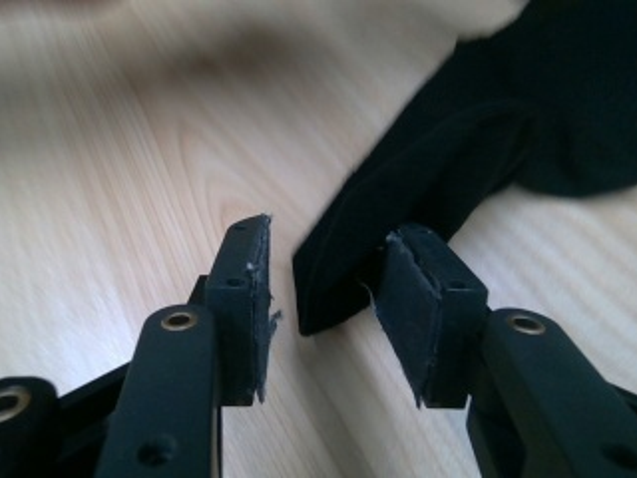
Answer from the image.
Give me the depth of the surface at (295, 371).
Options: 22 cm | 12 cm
12 cm
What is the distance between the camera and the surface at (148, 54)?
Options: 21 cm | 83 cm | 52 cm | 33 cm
21 cm
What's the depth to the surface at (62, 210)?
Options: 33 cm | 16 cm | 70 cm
16 cm
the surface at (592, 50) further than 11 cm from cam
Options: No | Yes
Yes
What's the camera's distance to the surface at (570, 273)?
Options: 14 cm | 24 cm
14 cm
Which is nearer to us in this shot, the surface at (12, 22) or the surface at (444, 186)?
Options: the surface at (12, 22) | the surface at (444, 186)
the surface at (444, 186)
